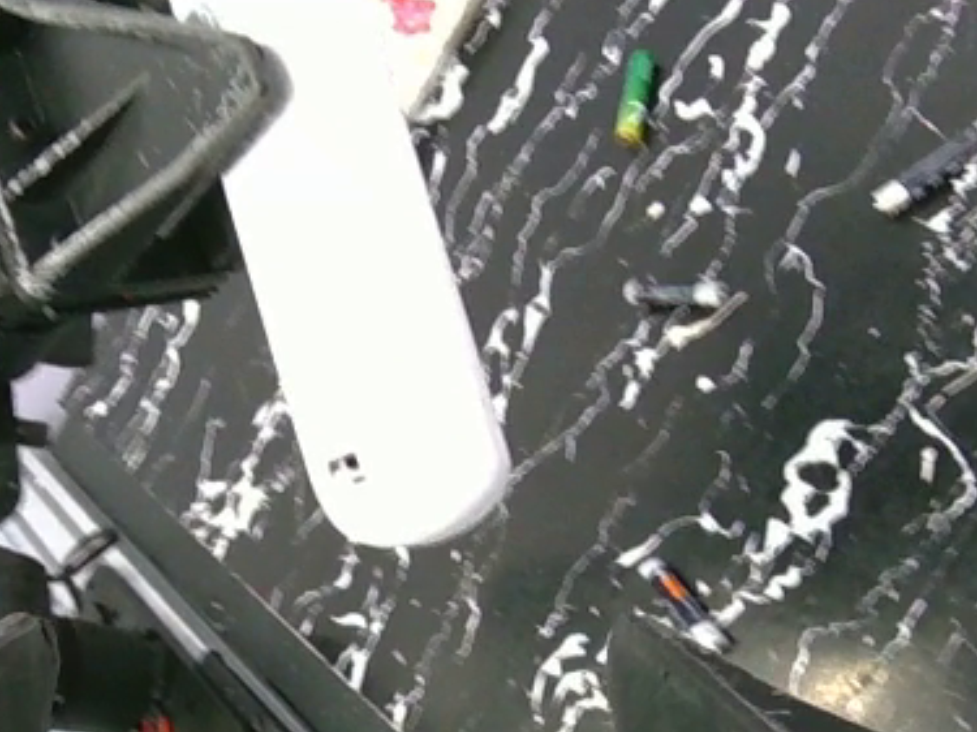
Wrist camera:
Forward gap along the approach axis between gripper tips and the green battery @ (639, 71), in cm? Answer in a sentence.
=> The gripper's remaining advance to be level with the green battery @ (639, 71) is 37.0 centimeters.
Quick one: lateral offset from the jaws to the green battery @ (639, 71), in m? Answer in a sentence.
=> Measured sideways from the fingers, the position of the green battery @ (639, 71) is 0.137 meters right.
